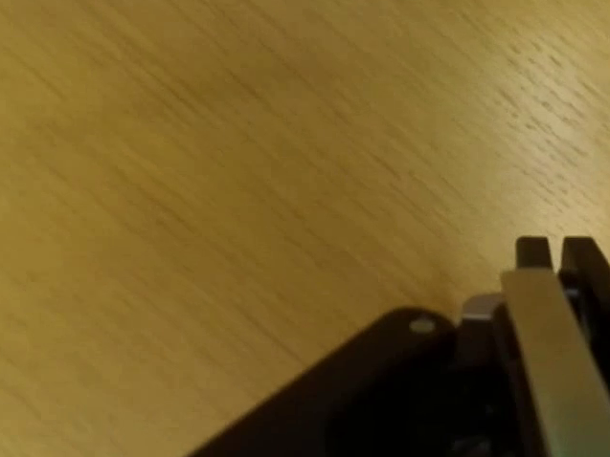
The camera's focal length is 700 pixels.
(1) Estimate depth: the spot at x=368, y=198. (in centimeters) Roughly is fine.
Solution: 23 centimeters
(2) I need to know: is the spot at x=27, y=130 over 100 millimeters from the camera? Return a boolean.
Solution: True
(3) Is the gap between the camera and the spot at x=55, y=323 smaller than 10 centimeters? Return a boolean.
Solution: False
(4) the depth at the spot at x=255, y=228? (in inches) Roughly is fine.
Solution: 9 inches
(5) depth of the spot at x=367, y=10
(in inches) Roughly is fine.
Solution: 9 inches
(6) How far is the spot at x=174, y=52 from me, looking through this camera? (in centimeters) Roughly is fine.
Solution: 23 centimeters
